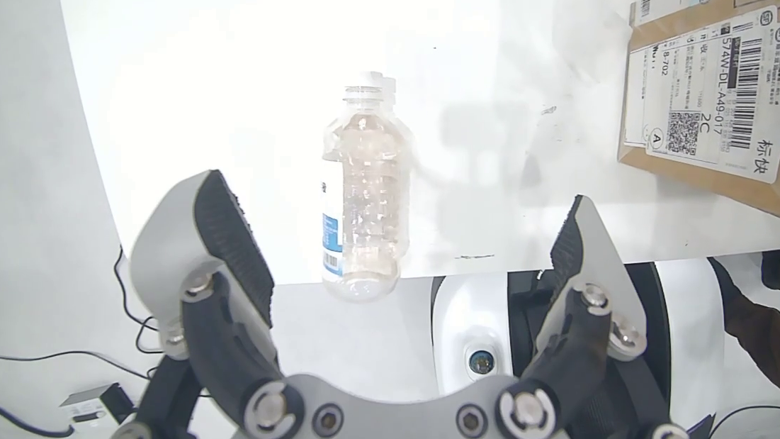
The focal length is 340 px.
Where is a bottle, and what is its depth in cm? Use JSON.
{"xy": [363, 154], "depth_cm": 27.2}
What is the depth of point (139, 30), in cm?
29.8
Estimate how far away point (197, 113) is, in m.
0.309
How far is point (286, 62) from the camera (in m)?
0.293
